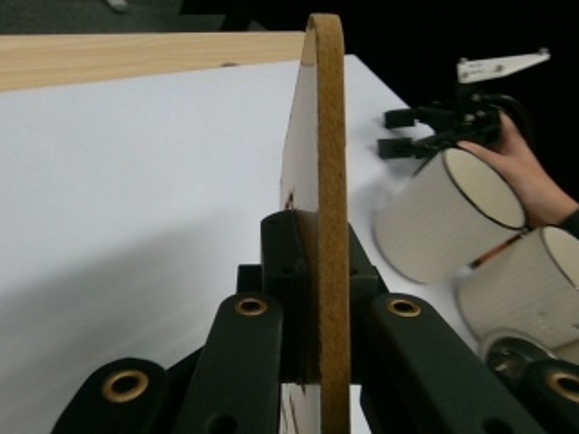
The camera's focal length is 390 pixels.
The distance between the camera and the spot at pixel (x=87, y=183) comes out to 261 millimeters.
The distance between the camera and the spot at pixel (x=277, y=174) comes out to 365 millimeters.
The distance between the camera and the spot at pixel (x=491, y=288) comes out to 345 millimeters.
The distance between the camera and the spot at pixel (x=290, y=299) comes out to 80 millimeters.
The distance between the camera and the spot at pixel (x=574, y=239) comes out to 356 millimeters.
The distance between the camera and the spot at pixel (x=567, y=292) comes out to 300 millimeters.
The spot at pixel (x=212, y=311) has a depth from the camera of 250 millimeters.
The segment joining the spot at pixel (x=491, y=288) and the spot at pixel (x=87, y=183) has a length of 333 millimeters.
